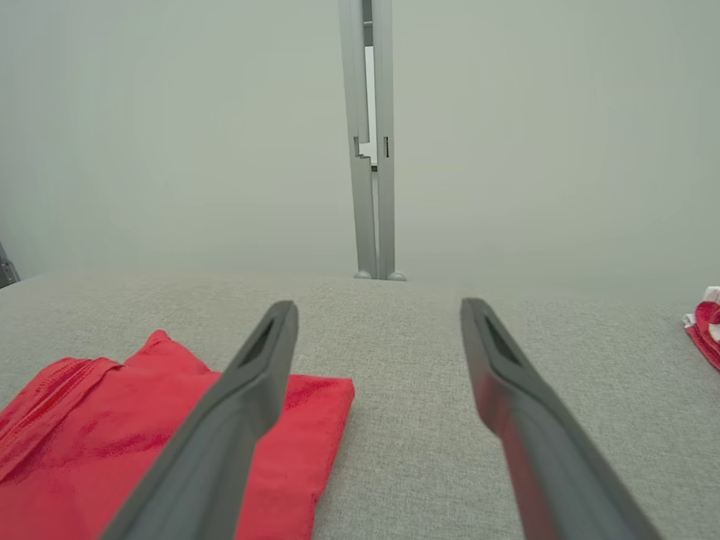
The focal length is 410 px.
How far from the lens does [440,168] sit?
725 millimetres

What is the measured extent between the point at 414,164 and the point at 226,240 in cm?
43.9

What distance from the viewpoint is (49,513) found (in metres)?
0.22

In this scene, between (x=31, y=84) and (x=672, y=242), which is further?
(x=31, y=84)

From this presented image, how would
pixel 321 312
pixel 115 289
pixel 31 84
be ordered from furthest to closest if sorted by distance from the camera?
pixel 31 84
pixel 115 289
pixel 321 312

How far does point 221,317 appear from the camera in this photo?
0.43 meters

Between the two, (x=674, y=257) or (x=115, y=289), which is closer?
(x=115, y=289)

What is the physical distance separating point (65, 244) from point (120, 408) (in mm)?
956

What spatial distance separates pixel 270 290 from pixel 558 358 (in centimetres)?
31.7

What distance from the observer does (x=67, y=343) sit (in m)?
0.40

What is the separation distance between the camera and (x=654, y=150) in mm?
633

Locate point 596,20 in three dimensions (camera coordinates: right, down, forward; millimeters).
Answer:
(343, -362, 585)

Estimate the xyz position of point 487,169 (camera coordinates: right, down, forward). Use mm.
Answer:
(219, -173, 707)

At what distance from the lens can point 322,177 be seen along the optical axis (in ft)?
2.57

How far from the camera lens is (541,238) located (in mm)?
731

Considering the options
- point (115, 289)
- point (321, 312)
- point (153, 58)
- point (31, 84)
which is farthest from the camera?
point (31, 84)

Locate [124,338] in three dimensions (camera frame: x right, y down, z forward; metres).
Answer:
(-0.233, 0.068, 0.403)

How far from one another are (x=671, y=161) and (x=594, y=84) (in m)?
0.17

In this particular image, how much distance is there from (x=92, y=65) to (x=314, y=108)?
467mm

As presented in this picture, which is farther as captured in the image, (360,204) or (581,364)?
(360,204)

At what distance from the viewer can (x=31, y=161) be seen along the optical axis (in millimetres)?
936

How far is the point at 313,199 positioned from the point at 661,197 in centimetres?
60.2

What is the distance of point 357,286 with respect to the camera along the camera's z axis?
19.19 inches
